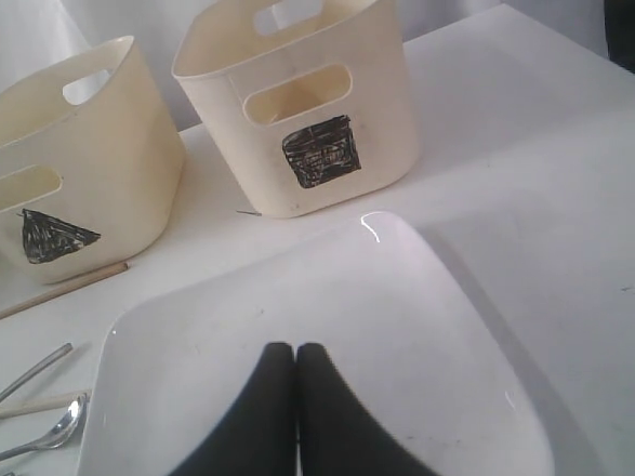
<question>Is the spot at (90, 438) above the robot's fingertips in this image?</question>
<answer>No.</answer>
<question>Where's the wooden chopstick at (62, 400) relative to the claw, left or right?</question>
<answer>Left, I think.</answer>
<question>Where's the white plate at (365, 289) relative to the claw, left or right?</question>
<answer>Right, I think.</answer>
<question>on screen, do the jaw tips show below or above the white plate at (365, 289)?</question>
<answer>In the image, the jaw tips are below the white plate at (365, 289).</answer>
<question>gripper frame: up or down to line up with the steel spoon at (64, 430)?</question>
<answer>To aim directly at the steel spoon at (64, 430), the end effector must shift, in its own frame, down.</answer>
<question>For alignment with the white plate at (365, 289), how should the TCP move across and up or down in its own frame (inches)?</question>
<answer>Aligning the claw with the white plate at (365, 289) in gripper coordinates takes 2.1 in right and 3.5 in down.</answer>
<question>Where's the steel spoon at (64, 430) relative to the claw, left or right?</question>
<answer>Left, I think.</answer>
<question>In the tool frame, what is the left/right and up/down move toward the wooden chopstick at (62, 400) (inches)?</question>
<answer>It's 6.5 in left and 7.0 in down in the gripper's frame.</answer>
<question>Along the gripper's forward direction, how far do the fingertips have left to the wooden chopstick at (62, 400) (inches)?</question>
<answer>It's 9.1 in.</answer>
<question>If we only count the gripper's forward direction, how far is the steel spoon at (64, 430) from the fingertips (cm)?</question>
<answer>The steel spoon at (64, 430): 20.0 cm.</answer>
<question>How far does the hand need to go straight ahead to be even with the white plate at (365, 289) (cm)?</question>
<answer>It's 23.1 cm.</answer>
